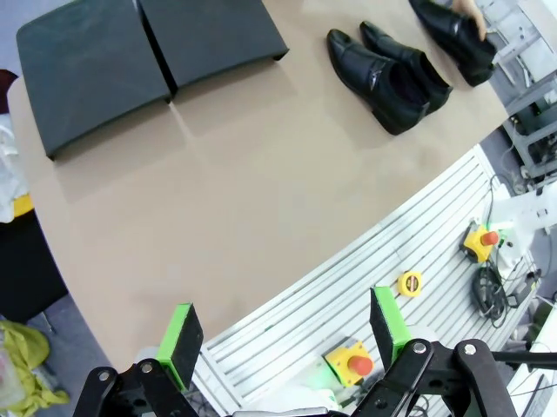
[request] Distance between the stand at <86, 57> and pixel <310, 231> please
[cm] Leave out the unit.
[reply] 46
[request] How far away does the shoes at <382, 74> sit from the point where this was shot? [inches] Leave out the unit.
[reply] 21
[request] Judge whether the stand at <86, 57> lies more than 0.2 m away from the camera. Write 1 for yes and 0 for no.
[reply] 1
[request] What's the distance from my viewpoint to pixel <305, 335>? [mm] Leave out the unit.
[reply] 618
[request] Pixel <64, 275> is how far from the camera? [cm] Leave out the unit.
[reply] 39
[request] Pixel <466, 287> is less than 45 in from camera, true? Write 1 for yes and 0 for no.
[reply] 1
